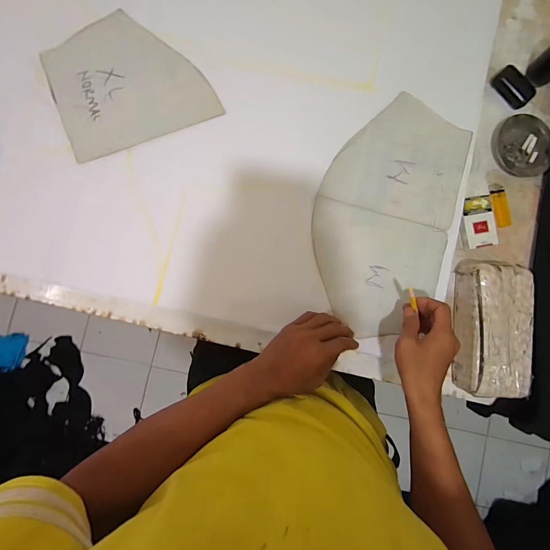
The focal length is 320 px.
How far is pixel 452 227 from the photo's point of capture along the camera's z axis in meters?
0.513

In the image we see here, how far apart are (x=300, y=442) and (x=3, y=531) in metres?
0.254

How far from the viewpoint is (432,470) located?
38.9 cm

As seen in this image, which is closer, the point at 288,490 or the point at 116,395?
the point at 288,490

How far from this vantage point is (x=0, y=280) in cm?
56.9

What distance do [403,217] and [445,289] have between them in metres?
0.141

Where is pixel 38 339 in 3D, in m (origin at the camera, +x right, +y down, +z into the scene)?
(-0.988, 0.268, 1.401)

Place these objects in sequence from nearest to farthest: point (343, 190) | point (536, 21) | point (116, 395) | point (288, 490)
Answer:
point (288, 490) → point (343, 190) → point (536, 21) → point (116, 395)

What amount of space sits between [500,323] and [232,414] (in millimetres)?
432

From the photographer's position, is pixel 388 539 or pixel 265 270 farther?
pixel 265 270

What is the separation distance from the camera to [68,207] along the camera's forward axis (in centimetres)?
54.9

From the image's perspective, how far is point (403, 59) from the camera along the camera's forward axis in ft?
1.774

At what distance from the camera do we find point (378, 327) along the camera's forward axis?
519 millimetres

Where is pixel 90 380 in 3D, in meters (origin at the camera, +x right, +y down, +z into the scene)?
(-0.766, 0.438, 1.393)

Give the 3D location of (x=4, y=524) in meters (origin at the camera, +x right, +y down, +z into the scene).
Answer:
(-0.210, 0.194, 0.268)

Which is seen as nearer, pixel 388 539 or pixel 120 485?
pixel 388 539

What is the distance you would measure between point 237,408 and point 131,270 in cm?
30.2

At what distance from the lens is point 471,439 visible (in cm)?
140.1

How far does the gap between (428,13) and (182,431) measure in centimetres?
77.3

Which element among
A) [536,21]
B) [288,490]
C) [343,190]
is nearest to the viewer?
[288,490]

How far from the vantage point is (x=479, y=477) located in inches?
54.88

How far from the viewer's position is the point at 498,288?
0.489m

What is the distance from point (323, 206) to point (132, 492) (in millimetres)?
447
